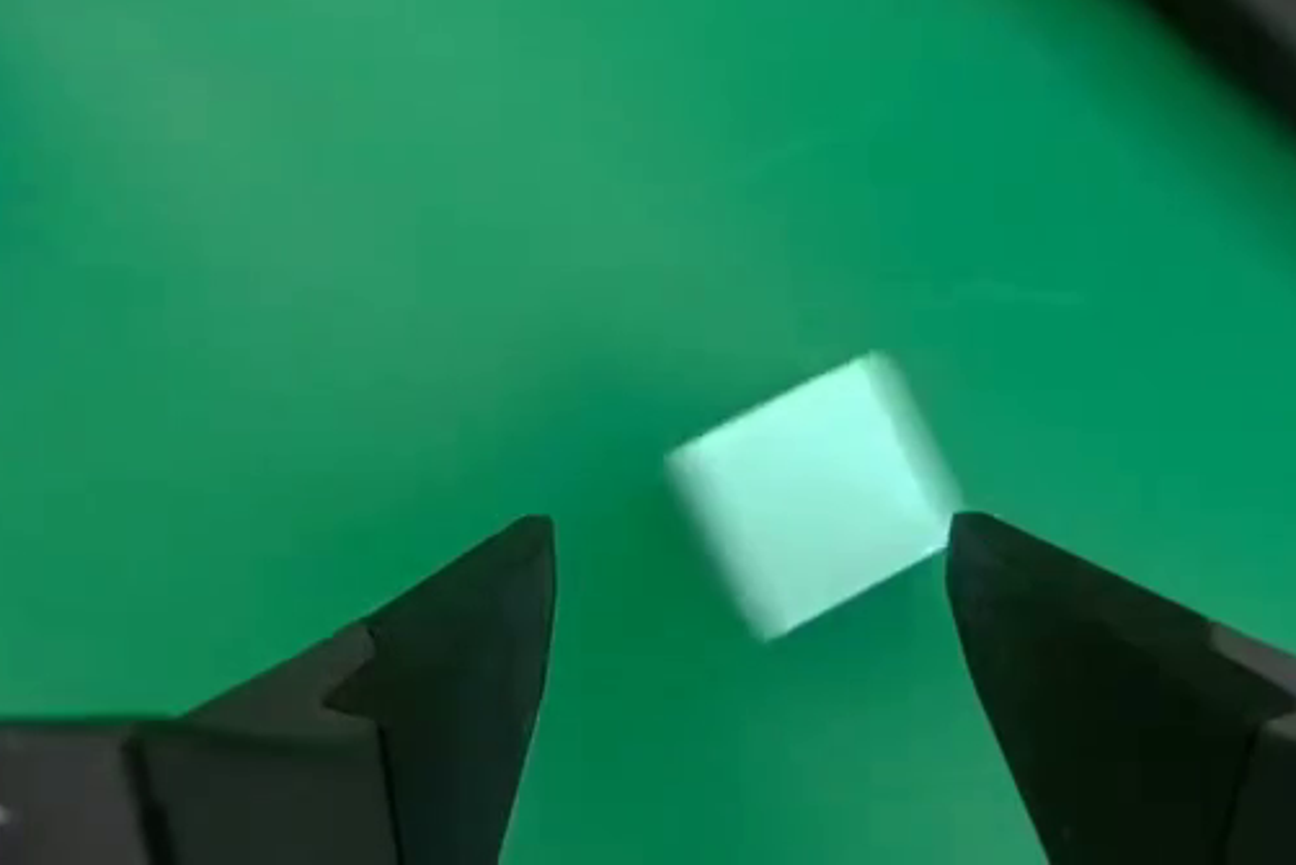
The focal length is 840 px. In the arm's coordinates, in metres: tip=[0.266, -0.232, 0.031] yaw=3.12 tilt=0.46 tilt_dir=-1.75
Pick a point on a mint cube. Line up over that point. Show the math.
Mint cube: at (814, 494)
Spot straight below the gripper: (741, 541)
Offset right in the image ~ 0.011 m
Offset up in the image ~ 0.006 m
Image right, in the arm's axes = (cos(yaw), sin(yaw)) = (cos(3.12), sin(3.12)) = (-1.000, 0.022)
Image up, in the arm's axes = (-sin(yaw), cos(yaw)) = (-0.022, -1.000)
Move = offset right * image right + offset up * image up = 0.011 * (-1.000, 0.022) + 0.006 * (-0.022, -1.000) = (-0.011, -0.006) m
New position = tip + move = (0.266, -0.232) + (-0.011, -0.006) = (0.255, -0.238) m
Length of the move = sqrt((-0.011)**2 + (-0.006)**2) = 0.013 m
Lined up to begin with (within 0.02 m)? 0.013 < 0.02, so yes
